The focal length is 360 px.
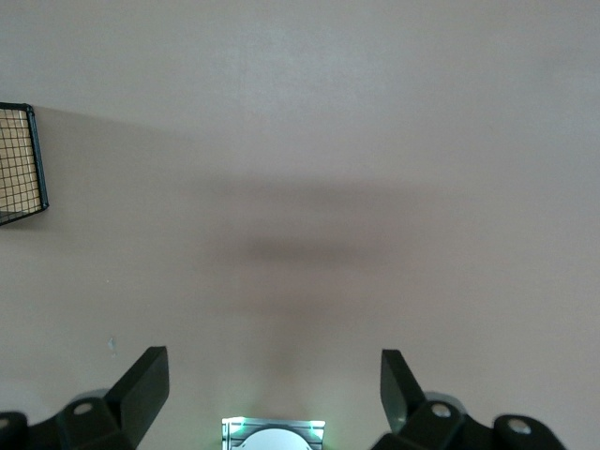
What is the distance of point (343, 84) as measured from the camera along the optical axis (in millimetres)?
524

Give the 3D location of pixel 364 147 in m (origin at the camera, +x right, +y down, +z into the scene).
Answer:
(0.094, -0.120, 0.550)

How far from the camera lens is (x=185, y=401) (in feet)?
2.228

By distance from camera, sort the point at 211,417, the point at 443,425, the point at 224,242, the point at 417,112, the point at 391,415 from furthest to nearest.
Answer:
the point at 211,417, the point at 224,242, the point at 417,112, the point at 391,415, the point at 443,425

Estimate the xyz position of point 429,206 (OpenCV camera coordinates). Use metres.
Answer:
(0.203, -0.032, 0.578)

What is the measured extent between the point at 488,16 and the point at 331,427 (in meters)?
0.740

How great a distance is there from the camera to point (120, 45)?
50.6cm

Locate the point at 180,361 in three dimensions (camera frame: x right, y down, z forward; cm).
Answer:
(-22.1, 24.4, 65.3)

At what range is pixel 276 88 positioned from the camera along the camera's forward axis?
20.64 inches

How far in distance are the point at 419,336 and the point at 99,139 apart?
2.027ft

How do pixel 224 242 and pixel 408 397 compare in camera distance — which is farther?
pixel 224 242

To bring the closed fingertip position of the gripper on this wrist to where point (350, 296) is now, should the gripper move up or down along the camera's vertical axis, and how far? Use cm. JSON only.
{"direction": "down", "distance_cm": 6.0}

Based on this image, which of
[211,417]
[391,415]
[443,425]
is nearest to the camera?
[443,425]

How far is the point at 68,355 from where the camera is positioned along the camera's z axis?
64.8cm

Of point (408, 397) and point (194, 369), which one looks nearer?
point (408, 397)

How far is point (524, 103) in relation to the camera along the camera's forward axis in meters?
0.535

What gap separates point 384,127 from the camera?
0.542 m

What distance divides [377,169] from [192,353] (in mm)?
454

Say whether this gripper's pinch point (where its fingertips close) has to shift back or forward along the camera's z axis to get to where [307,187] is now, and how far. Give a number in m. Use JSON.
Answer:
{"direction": "forward", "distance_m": 0.402}

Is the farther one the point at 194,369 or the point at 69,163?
the point at 194,369

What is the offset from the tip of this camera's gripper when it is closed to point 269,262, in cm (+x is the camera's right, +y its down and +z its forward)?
(-4.4, 0.1, 43.7)

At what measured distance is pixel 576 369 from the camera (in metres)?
0.670

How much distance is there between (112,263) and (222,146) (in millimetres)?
273

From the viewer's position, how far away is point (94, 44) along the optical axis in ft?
1.658

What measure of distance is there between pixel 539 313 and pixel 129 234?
2.343 feet

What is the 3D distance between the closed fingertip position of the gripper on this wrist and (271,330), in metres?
0.491

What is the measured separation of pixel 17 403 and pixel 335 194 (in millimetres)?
706
